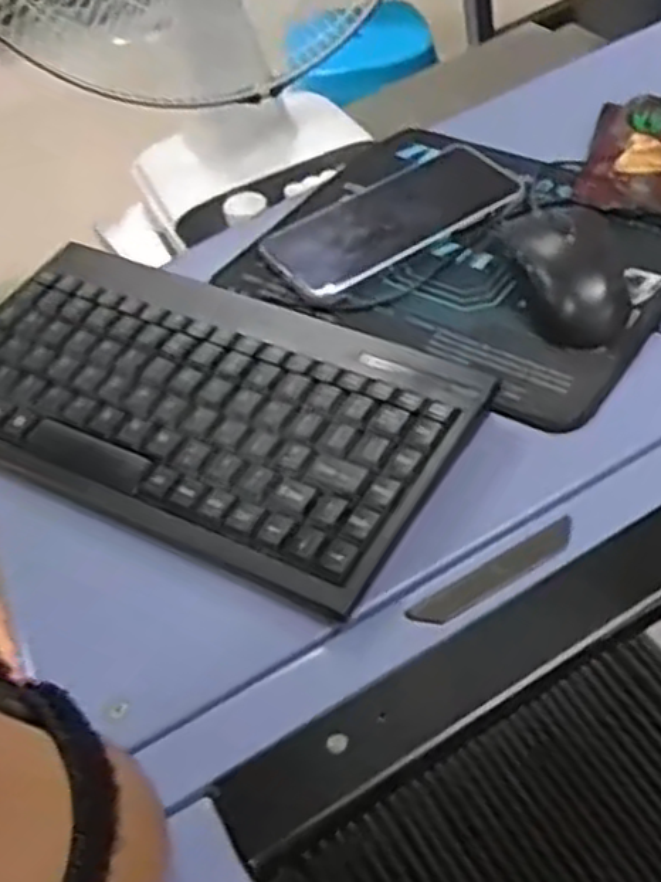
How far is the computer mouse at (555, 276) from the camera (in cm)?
52.9
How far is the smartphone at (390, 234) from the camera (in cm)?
59.6
